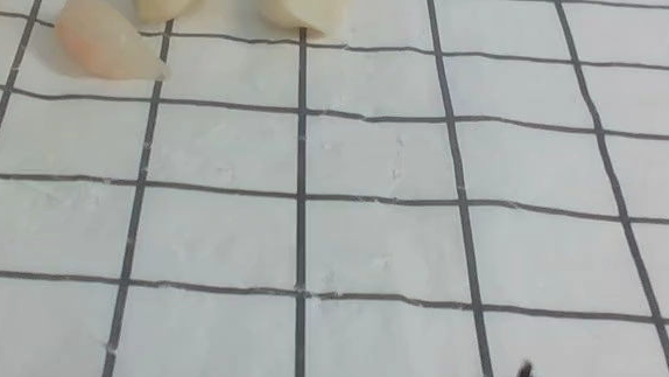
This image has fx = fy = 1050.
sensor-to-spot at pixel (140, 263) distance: 29.1 cm
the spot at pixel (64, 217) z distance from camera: 30.0 cm
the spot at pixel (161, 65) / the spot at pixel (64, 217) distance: 8.0 cm
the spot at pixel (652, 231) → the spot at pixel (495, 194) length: 4.6 cm
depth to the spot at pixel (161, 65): 35.9 cm
